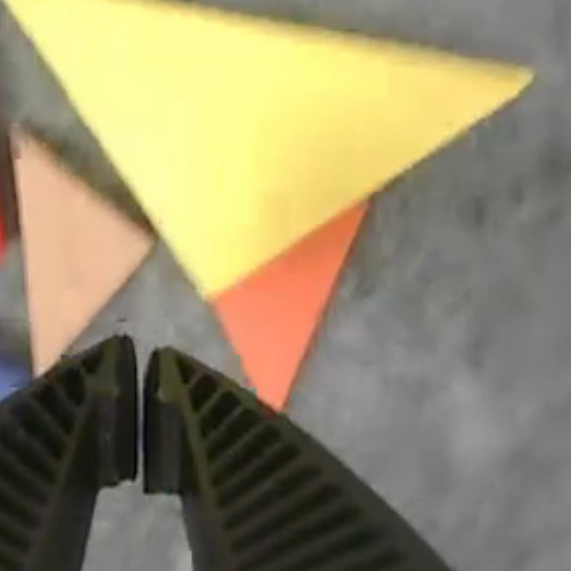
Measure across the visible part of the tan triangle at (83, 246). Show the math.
Physical span ~ 2.5 cm
Edges: (23, 252), (153, 240)
Span in the image = sqrt((153 - 23)**2 + (252 - 240)**2) = 131 px
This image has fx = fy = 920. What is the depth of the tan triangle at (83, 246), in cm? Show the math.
Depth = focal length * physical span / span in the image = 920 * 2.5 / 131 = 17.6 cm
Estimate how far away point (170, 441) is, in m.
0.12
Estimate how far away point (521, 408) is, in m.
0.20
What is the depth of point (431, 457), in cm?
19.9
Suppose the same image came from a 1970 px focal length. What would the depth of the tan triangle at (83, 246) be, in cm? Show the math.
Depth = focal length * physical span / span in the image = 1970 * 2.5 / 131 = 37.6 cm
